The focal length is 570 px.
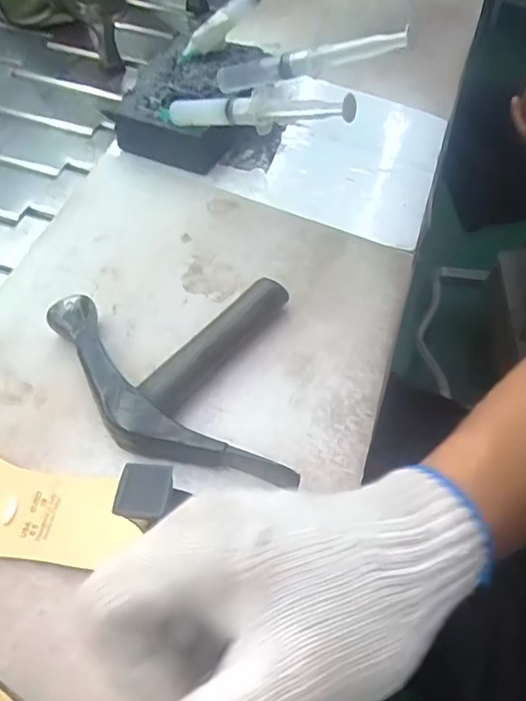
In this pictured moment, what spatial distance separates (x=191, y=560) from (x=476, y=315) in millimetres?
1103

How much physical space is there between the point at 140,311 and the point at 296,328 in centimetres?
10.0

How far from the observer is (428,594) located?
19.0cm

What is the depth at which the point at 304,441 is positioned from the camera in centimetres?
31.4

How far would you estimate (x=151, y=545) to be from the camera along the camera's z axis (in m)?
0.20

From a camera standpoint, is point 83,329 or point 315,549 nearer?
point 315,549

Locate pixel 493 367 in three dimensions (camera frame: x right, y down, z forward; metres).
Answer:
(0.485, 0.036, 1.167)

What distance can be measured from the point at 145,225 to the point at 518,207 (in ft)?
2.12

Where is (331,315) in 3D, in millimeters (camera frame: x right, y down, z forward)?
(44, -22, 363)

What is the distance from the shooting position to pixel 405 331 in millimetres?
1172

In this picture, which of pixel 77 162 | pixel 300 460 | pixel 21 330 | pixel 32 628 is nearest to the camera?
pixel 32 628

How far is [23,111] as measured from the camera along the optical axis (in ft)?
1.90

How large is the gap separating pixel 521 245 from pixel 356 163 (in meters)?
0.82

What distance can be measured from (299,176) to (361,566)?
326 mm

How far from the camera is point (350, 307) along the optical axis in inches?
14.46

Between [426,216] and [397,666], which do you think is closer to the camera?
[397,666]

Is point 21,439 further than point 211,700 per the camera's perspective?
Yes

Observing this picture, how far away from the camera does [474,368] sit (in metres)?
1.17

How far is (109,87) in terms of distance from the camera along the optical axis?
2.066 ft

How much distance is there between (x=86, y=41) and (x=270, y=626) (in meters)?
0.67

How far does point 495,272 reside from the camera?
1221 mm

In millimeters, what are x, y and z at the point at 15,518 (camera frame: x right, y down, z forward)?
(-121, 83, 283)

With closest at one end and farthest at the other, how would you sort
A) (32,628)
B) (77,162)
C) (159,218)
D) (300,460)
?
(32,628) → (300,460) → (159,218) → (77,162)
